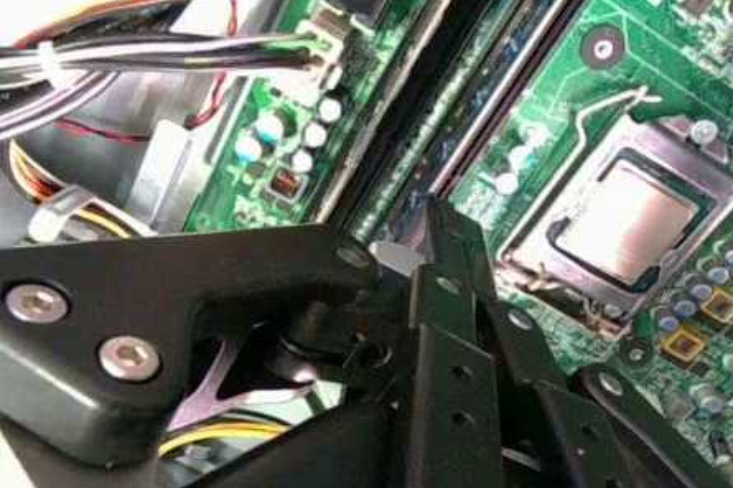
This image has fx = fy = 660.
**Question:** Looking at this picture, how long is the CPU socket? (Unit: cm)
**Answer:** ~6.6 cm.

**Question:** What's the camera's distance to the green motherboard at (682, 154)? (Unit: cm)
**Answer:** ~18.6 cm.

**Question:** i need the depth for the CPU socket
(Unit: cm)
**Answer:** ~20.0 cm.

